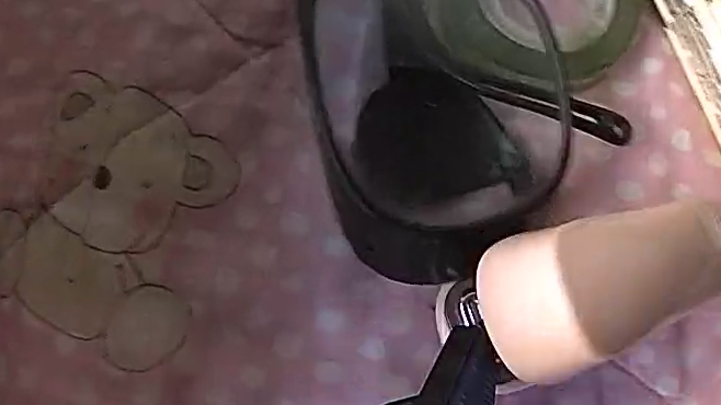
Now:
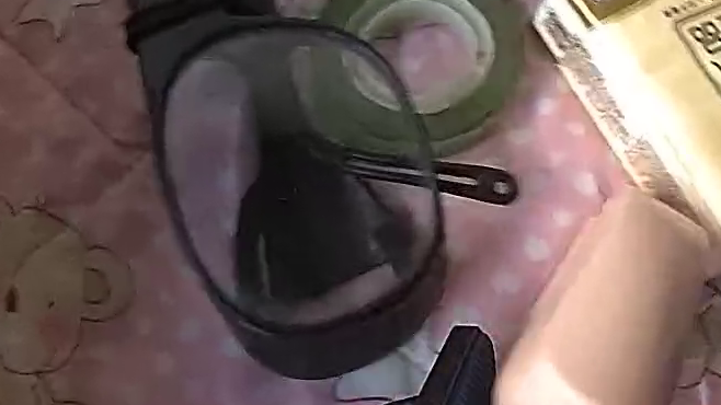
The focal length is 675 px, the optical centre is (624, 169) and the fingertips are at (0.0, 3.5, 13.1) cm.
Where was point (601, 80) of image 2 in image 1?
[707, 49]
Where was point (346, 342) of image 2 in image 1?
[461, 251]
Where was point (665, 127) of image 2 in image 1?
out of view
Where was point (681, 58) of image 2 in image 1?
out of view
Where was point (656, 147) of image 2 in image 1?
out of view
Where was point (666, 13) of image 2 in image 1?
out of view
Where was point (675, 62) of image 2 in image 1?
out of view
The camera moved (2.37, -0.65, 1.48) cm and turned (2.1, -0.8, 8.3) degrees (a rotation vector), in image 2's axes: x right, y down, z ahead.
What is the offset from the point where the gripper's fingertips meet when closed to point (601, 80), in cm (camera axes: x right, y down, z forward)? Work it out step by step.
In image 1: (707, 49)
Lens distortion: small
Corrected for the turn = (707, 49) rotated by (-2.1, 0.8, -8.3) degrees = (700, 63)
Shift in x = 700 − 601 = 99 px
Pixels from centre = 700 − 624 = 76 px
Depth = (focal length × move right − pixels from centre × move ahead) ÷ shift = (675 × 2.37 − 76 × 1.48) ÷ 99 = (1599.75 − 112.48) ÷ 99 = 1487.27 ÷ 99 = 15.0 cm
Right of the camera = (x − centre x) × depth ÷ focal length = (601 − 624) × 15.0 ÷ 675 = -0.5 cm
Down from the camera = (y − centre y) × depth ÷ focal length = (80 − 169) × 15.0 ÷ 675 = -2.0 cm
Offset = (right, down, depth) − fingertips = (-0.5, -2.0, 15.0) − (0.0, 3.5, 13.1) = (-0.5, -5.5, 1.9) cm
Is that point where the fingertips would close? no
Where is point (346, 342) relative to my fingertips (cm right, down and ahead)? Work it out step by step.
In image 1: (461, 251)
Lens distortion: too large to triangulate
Depth by eye ≈ 11.2 cm
Right of the camera ≈ -5.0 cm
Down from the camera ≈ 3.1 cm
Offset = (right, down, depth) − fingertips = (-5.0, 3.1, 11.2) − (0.0, 3.5, 13.1) = (-5.0, -0.4, -1.9) cm
Is that point where the fingertips would close? no
